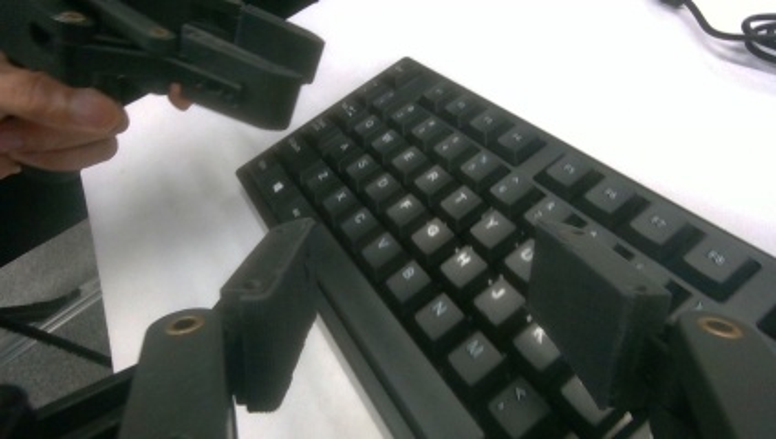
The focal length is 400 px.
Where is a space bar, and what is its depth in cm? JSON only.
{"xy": [438, 416], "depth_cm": 12.2}
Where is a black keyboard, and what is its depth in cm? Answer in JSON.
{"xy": [429, 178], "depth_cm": 17.8}
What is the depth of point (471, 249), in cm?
15.1
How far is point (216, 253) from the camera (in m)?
0.214
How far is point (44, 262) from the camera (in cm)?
126.9
